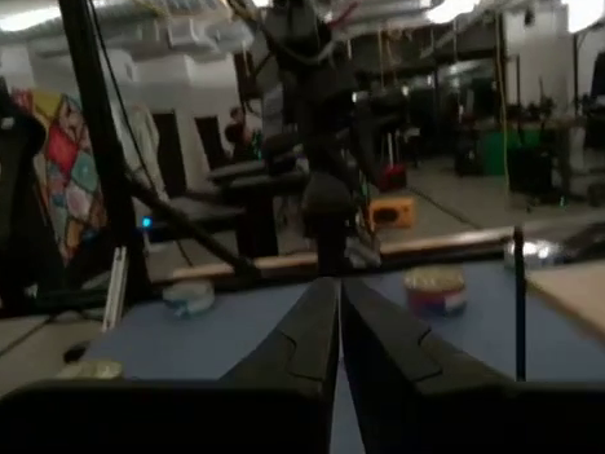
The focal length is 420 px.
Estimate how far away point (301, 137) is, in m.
0.494
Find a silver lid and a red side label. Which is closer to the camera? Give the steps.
Silver lid: at (190, 296), depth ~ 67.9 cm
Red side label: at (436, 289), depth ~ 55.4 cm
Depths: 55.4 < 67.9
Answer: red side label
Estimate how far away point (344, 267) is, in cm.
74.8
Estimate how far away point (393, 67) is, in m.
5.420
